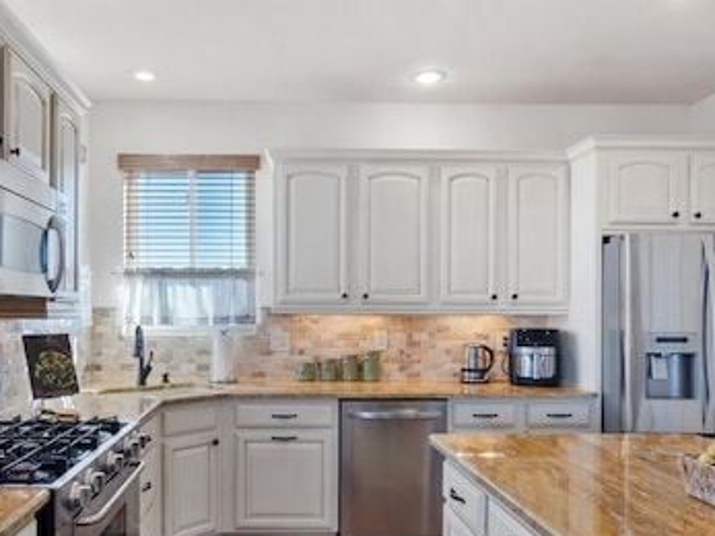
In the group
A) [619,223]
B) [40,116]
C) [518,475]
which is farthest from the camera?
[619,223]

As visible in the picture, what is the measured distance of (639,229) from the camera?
11.8 ft

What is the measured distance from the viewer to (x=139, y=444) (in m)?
2.27

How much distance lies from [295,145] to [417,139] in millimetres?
803

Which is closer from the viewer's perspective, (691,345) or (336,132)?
(691,345)

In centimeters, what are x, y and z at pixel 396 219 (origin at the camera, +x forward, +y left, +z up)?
(374, -22, 29)

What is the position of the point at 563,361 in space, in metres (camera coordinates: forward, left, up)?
(3.88, -1.26, -0.60)

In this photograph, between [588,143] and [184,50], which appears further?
[588,143]

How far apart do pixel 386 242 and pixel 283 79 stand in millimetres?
1135

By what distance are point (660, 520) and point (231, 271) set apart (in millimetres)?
2881

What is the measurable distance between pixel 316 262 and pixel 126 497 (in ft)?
6.24

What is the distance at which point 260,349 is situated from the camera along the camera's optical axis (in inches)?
149

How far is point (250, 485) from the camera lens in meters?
3.21

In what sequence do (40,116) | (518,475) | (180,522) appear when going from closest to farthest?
(518,475) → (40,116) → (180,522)

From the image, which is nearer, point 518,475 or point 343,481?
point 518,475

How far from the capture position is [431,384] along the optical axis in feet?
12.4

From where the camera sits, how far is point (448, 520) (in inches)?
80.7

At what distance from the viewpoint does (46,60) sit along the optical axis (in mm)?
2140

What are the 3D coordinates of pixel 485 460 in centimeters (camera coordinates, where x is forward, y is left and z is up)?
(184, -38, -59)

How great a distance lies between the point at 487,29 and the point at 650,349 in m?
1.85

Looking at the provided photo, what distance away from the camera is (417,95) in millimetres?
3887

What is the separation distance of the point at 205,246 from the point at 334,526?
1889mm

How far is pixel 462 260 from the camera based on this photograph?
379cm
